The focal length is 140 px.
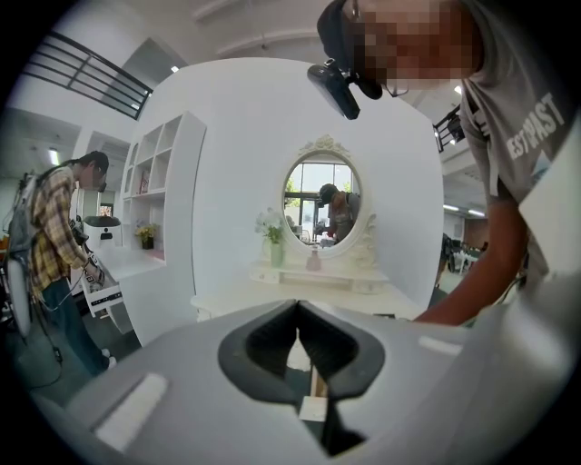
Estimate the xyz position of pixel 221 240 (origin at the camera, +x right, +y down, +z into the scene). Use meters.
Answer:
(-0.471, 0.031, 0.825)

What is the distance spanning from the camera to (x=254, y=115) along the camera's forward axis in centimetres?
71.8

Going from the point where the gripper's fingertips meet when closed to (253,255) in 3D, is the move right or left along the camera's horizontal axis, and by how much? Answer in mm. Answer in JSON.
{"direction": "left", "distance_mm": 250}

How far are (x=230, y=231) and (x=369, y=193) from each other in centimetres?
84.9

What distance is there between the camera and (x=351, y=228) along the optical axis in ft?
2.398

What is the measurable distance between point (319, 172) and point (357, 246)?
47.8 centimetres

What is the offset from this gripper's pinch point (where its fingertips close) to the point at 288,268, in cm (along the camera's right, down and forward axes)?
(-3.9, 12.4, 61.0)

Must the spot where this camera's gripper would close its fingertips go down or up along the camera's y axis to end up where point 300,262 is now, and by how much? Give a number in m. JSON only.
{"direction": "down", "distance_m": 0.101}

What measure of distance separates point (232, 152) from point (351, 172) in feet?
2.438

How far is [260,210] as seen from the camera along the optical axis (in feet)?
2.526

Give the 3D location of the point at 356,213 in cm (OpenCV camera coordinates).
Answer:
(34.5, -11.9, 71.7)

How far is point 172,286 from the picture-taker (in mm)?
714

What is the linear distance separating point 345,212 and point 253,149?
0.666 metres

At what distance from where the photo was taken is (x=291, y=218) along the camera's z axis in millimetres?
771

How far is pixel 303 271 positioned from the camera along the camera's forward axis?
712mm

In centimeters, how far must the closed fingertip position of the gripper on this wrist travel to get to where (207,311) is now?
57.8

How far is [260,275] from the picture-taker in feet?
2.342

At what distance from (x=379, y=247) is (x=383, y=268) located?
14.0 centimetres

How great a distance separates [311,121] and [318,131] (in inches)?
3.23

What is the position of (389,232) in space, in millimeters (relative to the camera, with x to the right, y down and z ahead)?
(571, -20, 721)

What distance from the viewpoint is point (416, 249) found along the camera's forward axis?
0.708m

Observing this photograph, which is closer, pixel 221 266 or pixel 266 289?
pixel 266 289

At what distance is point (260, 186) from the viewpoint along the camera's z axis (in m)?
0.755
